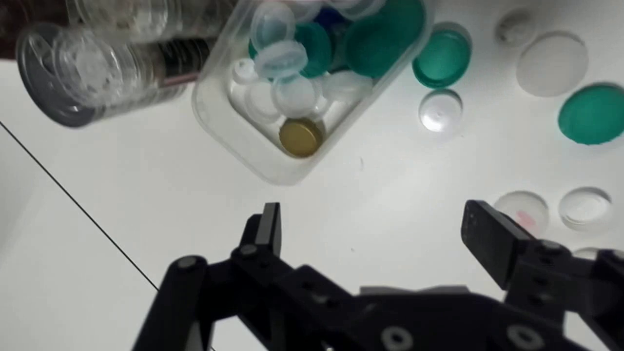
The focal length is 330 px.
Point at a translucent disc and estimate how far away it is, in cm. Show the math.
Pixel: (552, 64)
Endpoints: (531, 43), (574, 87)
Size in the image = sqrt((574 - 531)**2 + (87 - 43)**2) = 62 px
Real size ~ 4.2 cm
Depth = focal length * real size / size in the image = 330 * 4.2 / 62 = 22.4 cm
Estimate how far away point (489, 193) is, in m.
0.278
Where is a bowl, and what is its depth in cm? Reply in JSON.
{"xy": [239, 139], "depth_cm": 31.6}
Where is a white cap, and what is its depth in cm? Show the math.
Pixel: (441, 111)
Endpoints: (419, 107), (462, 114)
Size in the image = sqrt((462 - 419)**2 + (114 - 107)**2) = 44 px
Real size ~ 3.2 cm
Depth = focal length * real size / size in the image = 330 * 3.2 / 44 = 24.0 cm
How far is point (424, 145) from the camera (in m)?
0.280
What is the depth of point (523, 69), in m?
0.235
